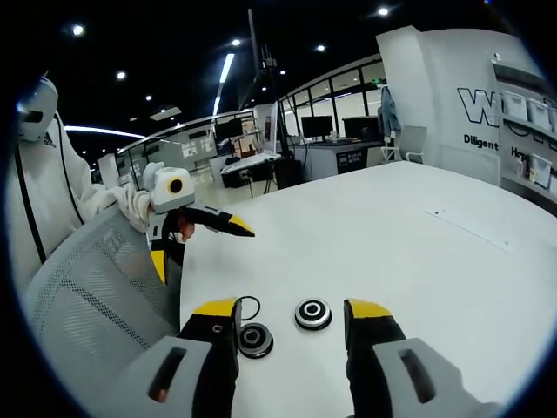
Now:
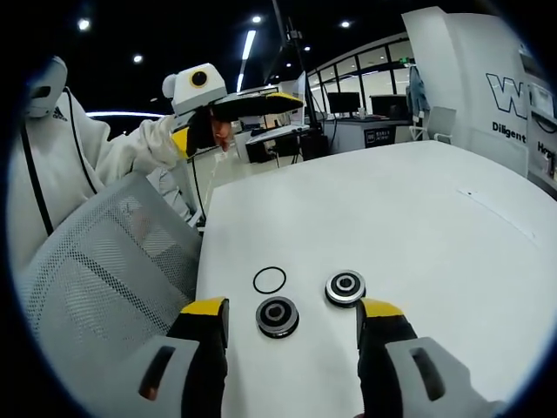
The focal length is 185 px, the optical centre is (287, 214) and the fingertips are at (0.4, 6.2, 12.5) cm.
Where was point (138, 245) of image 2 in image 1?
[125, 276]
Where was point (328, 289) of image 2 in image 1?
[297, 315]
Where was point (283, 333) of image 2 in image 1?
[261, 354]
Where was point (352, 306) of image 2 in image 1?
[322, 328]
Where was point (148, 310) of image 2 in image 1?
[138, 336]
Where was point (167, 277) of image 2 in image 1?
[153, 307]
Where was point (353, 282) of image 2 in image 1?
[319, 308]
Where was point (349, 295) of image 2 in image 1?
[317, 319]
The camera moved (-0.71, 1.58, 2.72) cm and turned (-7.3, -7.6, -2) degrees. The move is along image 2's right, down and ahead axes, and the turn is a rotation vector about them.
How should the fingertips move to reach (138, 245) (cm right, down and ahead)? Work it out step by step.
Same point in image 1: (125, 276)
Lens distortion: too large to triangulate
Depth ≈ 20.1 cm
Right of the camera ≈ -21.6 cm
Down from the camera ≈ 4.5 cm
From the fingertips = (right, down, depth) − fingertips = (-21.6, 4.5, 20.1) − (0.4, 6.2, 12.5) = (-22.0, -1.7, 7.6) cm
If I closed now, would that point be between the fingertips? no
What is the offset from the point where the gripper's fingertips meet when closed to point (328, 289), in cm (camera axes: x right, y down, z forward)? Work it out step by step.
Same point in image 1: (297, 315)
Lens distortion: too large to triangulate
Depth ≈ 17.4 cm
Right of the camera ≈ 4.2 cm
Down from the camera ≈ 7.7 cm
From the fingertips = (right, down, depth) − fingertips = (4.2, 7.7, 17.4) − (0.4, 6.2, 12.5) = (3.8, 1.5, 4.9) cm
If I closed now, would that point be between the fingertips? no
